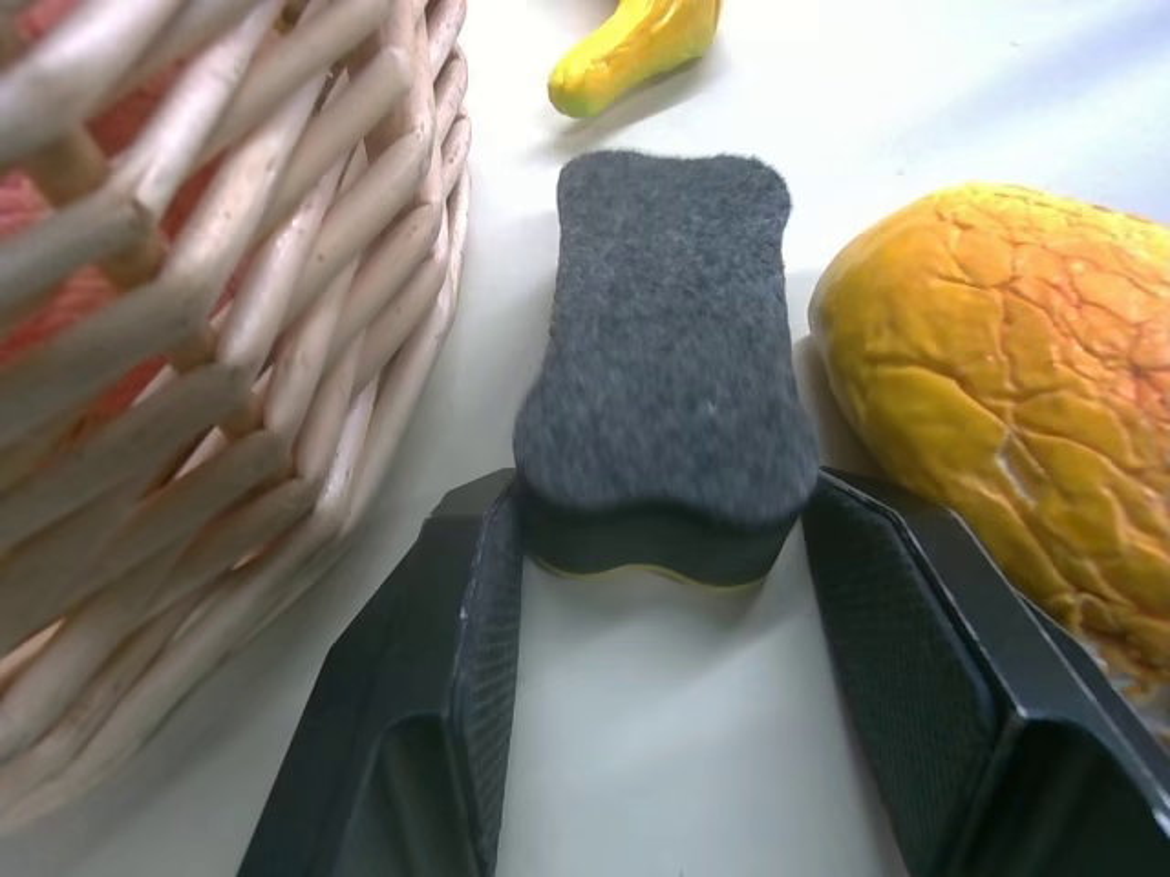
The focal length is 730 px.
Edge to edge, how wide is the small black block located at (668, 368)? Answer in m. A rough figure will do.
Somewhere near 0.03 metres.
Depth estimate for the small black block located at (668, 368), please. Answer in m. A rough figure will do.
The camera is 0.09 metres from the small black block located at (668, 368).
